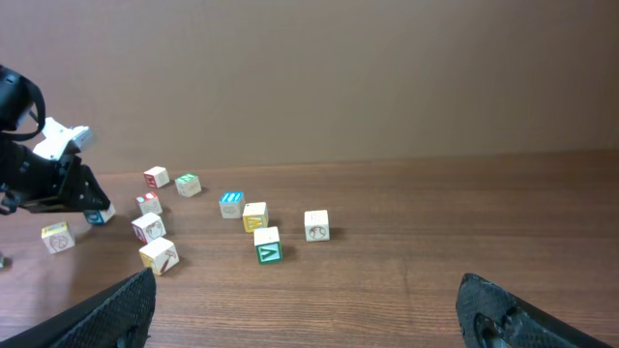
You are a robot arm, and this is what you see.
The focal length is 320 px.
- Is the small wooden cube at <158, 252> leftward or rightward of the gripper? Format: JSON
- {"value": "left"}
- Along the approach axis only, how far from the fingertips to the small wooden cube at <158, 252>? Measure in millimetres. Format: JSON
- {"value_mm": 223}
